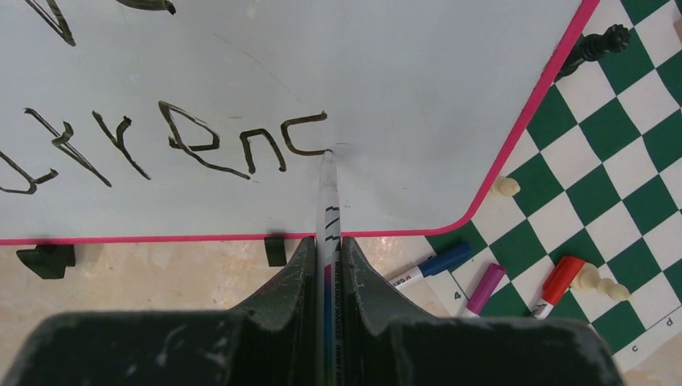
In this image, the depth of point (400, 239) is roughly 26.8 centimeters.
Of point (363, 131) and point (216, 191), nearest the camera position is point (363, 131).
By my estimate, point (305, 293) is 8.3 centimeters from the camera.
The depth of point (327, 198) is 15.1 centimeters.
Depth comparison of point (439, 42) and point (85, 323): the farther is point (439, 42).
